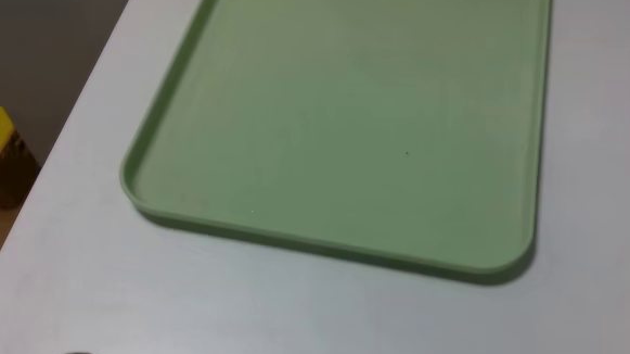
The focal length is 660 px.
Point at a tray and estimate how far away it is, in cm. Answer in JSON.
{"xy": [358, 243], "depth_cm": 38.7}
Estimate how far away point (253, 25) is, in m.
0.490
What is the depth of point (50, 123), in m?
0.879
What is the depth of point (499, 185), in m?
0.412
